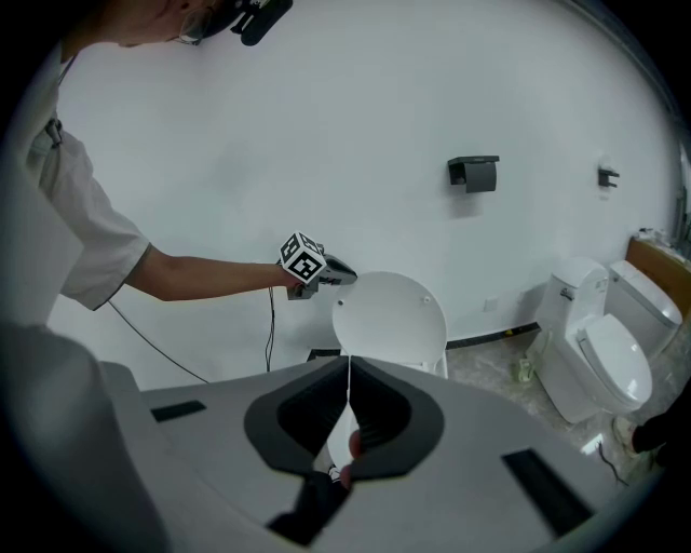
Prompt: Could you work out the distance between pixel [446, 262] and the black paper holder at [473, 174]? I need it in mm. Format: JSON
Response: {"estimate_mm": 398}

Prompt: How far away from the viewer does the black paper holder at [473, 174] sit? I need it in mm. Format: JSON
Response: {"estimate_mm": 432}

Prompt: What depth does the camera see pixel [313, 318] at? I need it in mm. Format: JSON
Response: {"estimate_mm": 1025}

